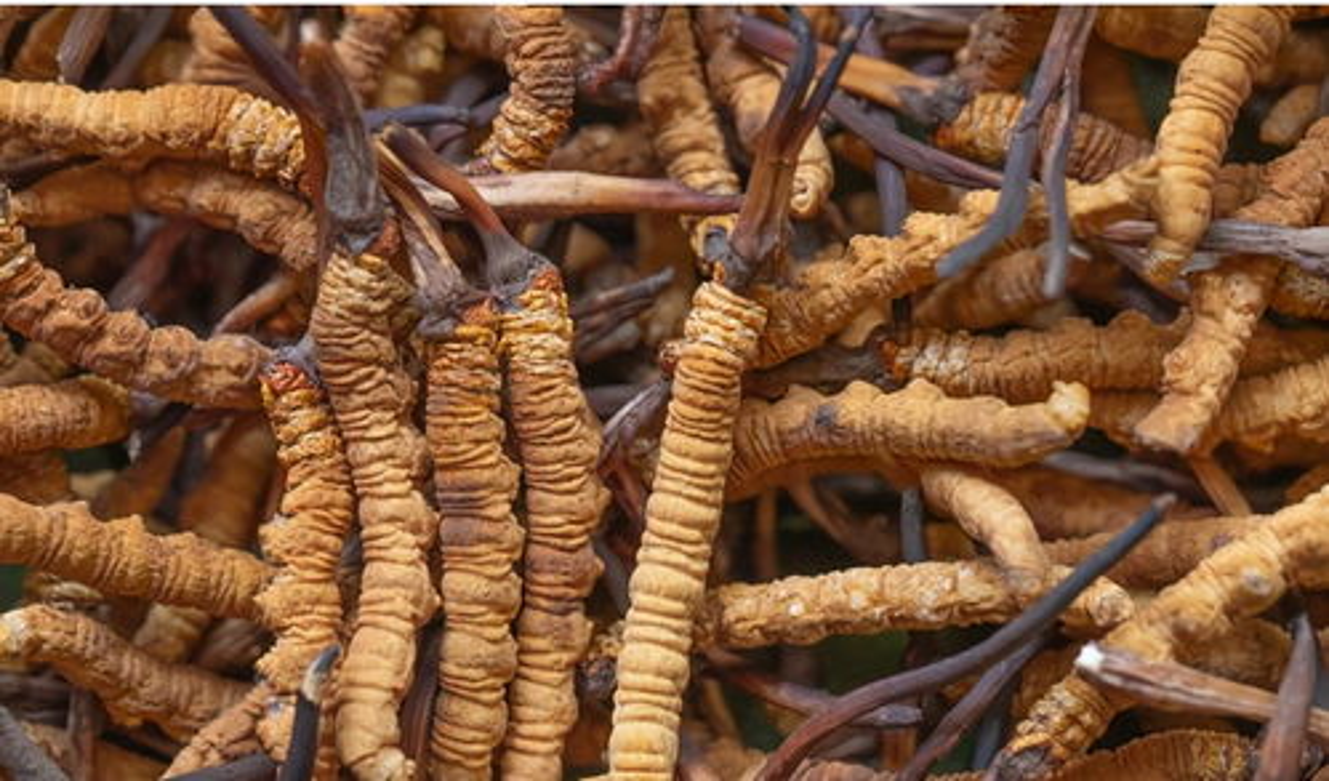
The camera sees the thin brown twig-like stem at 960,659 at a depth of 0.172 m.
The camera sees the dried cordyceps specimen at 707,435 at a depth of 0.178 m.
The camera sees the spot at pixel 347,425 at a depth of 0.177 m.
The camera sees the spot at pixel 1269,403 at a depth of 0.182 m.
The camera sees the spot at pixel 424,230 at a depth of 0.178 m.
